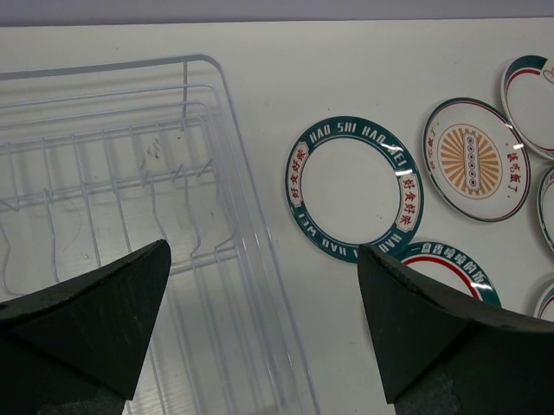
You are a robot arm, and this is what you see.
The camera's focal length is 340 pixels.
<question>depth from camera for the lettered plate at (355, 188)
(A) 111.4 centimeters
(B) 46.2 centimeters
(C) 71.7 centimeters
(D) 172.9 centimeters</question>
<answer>(B)</answer>
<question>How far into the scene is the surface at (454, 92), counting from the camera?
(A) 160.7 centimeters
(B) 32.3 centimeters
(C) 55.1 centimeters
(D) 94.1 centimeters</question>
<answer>(C)</answer>
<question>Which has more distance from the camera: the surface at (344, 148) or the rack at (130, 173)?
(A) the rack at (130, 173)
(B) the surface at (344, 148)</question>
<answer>(B)</answer>
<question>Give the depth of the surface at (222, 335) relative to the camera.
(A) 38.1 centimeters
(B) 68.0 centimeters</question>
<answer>(A)</answer>
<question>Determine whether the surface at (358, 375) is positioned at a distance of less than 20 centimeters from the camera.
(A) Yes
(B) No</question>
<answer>(B)</answer>
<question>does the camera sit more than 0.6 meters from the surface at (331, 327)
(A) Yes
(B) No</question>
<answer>(B)</answer>
